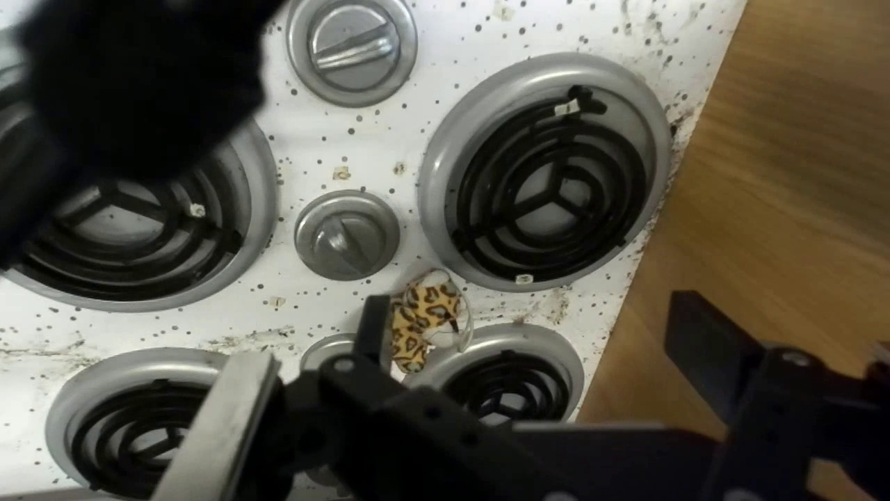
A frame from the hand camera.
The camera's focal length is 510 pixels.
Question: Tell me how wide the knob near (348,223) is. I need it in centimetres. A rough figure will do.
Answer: roughly 5 cm

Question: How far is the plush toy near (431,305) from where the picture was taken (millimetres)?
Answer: roughly 266 mm

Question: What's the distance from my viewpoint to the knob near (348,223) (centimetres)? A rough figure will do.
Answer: roughly 25 cm

